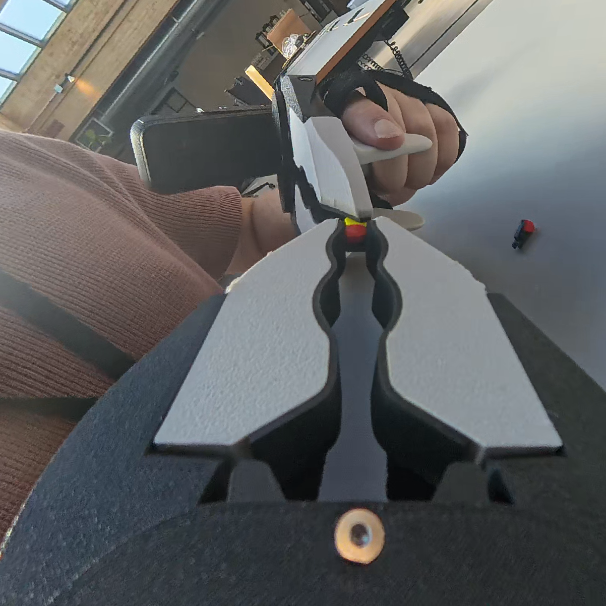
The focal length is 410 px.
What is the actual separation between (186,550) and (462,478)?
37mm

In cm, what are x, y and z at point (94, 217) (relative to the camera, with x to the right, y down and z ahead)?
(-16.3, -7.0, 34.3)

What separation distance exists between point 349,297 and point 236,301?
1.047 feet

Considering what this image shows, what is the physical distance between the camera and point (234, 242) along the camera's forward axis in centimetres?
48.4

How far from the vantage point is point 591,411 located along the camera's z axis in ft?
0.21

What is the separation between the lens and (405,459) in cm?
7.5

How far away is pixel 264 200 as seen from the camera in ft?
1.58

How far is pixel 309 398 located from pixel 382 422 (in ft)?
0.05

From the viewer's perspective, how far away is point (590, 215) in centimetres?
22.8

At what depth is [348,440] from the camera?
0.29 m

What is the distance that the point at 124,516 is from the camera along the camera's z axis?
0.203 ft

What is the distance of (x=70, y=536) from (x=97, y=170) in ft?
1.26

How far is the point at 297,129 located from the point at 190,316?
12.8 cm

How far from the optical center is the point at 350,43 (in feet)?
5.00

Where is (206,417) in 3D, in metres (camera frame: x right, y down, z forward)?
(-0.015, 0.018, 0.072)

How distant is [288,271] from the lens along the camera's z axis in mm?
102

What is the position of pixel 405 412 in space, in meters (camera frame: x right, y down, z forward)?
(0.018, 0.018, 0.070)
